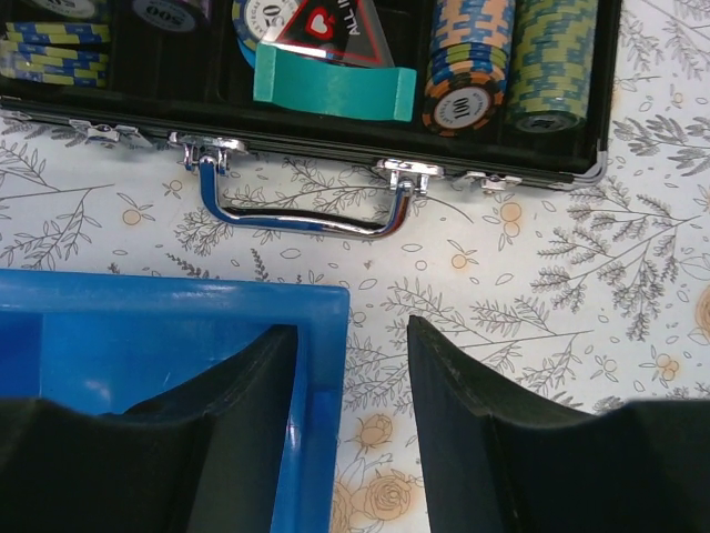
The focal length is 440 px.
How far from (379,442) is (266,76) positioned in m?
0.198

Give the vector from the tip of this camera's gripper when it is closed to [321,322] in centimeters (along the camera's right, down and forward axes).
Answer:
(-1.0, -0.3, -0.9)

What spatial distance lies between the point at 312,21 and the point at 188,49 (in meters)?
0.061

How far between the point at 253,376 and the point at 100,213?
0.579ft

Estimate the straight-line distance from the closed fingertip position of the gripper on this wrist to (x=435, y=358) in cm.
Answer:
5.1

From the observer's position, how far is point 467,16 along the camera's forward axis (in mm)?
199

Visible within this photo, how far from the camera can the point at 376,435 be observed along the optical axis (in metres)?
0.244

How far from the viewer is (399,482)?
0.247 metres

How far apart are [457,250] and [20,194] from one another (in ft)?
0.750

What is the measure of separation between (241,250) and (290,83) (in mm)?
87

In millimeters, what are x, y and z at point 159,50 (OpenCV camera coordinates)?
(-93, -104, 203)

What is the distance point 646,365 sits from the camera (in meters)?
0.267

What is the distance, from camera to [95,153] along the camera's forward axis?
219mm

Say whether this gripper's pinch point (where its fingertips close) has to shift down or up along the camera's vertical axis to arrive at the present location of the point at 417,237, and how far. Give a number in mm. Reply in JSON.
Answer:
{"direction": "up", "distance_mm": 38}

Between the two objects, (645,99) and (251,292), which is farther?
(645,99)

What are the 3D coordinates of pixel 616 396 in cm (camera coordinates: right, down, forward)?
(16.0, 7.7, 26.5)

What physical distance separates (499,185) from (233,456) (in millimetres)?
183

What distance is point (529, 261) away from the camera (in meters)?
0.254

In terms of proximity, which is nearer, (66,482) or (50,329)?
(66,482)

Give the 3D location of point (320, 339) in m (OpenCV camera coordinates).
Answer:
(-0.011, 0.022, 0.141)

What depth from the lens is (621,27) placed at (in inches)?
10.19

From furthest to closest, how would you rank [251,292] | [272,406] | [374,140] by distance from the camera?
[374,140], [251,292], [272,406]

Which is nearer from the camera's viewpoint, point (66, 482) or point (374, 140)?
point (66, 482)

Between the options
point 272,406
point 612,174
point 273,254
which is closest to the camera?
point 272,406

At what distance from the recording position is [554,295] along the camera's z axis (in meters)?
0.257

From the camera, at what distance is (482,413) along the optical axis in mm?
68

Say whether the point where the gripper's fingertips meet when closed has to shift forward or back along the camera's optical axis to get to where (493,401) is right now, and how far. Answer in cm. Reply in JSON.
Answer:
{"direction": "back", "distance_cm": 7.2}
